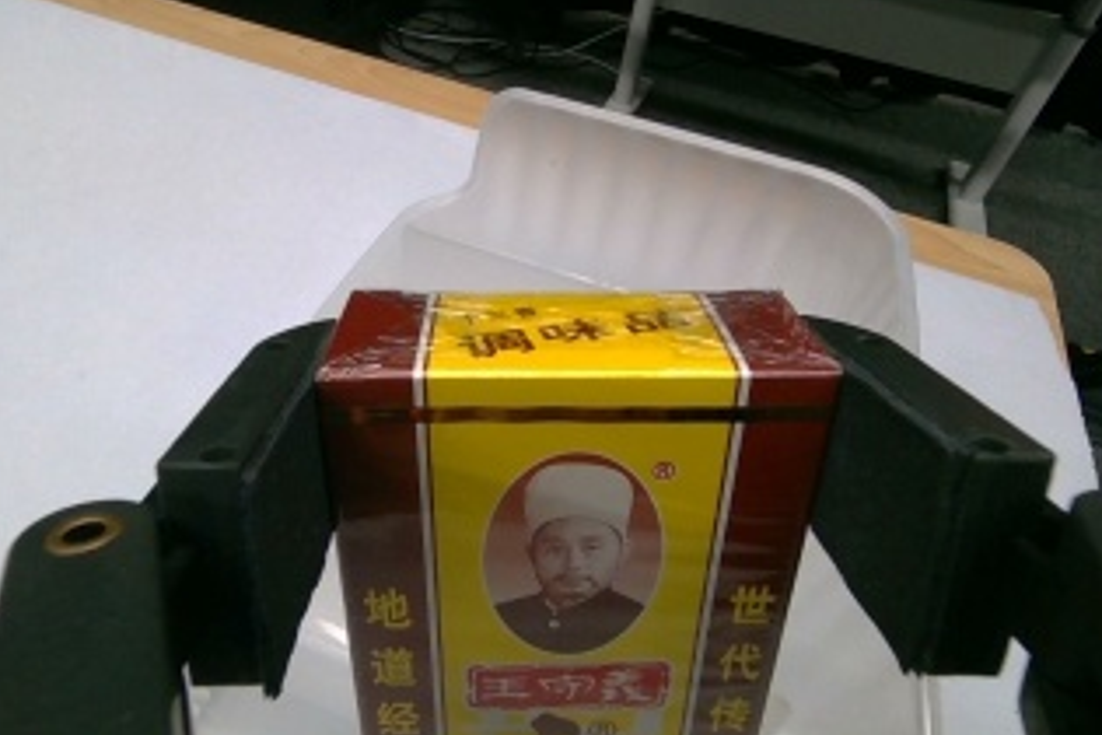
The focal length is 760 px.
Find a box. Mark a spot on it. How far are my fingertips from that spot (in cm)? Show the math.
Where the fingertips would meet: pixel (562, 362), depth ~ 11.2 cm
Box: pixel (578, 432), depth ~ 8.3 cm
Ahead = object depth - fingertip depth = 8.3 - 11.2 = -2.9 cm
Right of the fingertips ~ -0.1 cm
Down from the fingertips ~ 0.6 cm
Distance = sqrt(ahead**2 + right**2 + down**2) = sqrt((-2.9)**2 + (-0.1)**2 + 0.6**2) = 3.0 cm
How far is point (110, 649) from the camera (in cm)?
5.1
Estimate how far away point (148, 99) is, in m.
0.377
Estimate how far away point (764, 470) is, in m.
0.085
